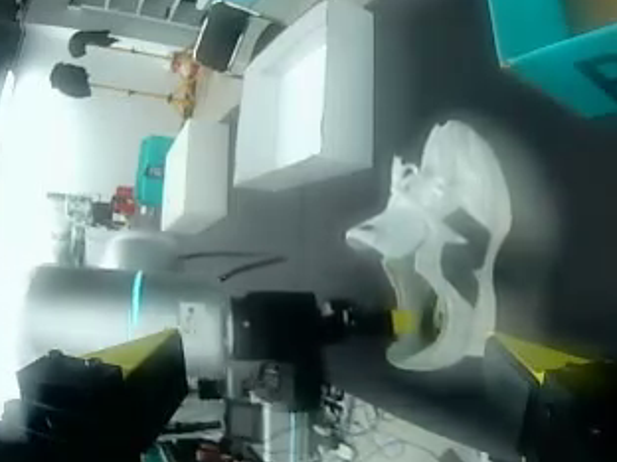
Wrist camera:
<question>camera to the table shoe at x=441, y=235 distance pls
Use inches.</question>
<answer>16.6 in</answer>
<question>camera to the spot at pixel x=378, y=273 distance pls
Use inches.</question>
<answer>25.0 in</answer>
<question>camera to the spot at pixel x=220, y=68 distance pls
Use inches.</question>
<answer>70.8 in</answer>
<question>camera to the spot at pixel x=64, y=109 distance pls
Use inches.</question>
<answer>155.4 in</answer>
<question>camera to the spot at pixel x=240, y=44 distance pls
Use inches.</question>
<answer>68.1 in</answer>
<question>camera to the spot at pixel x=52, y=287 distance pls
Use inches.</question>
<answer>11.8 in</answer>
